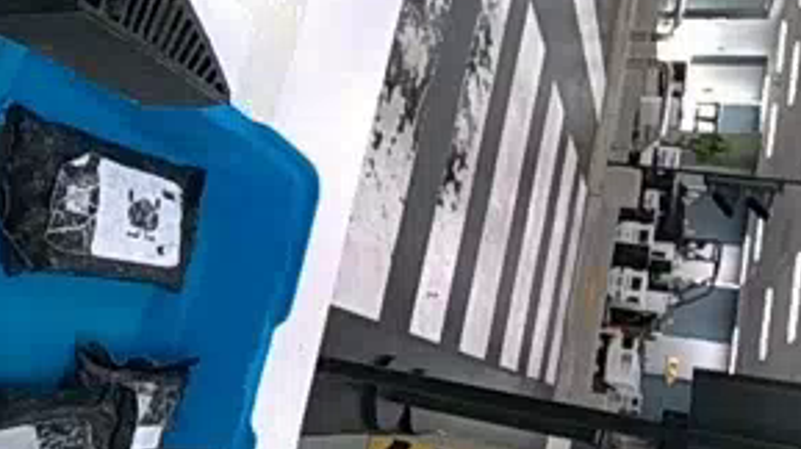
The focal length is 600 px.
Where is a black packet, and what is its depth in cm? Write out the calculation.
Location: (92, 200)
Endpoints: (76, 272), (97, 140)
Size in pixels = sqrt((97 - 76)^2 + (272 - 140)^2) = 134 px
Actual size ≈ 7.5 cm
Distance = focal length * actual size / size in pixels = 600 * 7.5 / 134 = 33.6 cm
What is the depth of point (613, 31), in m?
6.840
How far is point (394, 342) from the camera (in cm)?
259.5
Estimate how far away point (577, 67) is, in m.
5.280
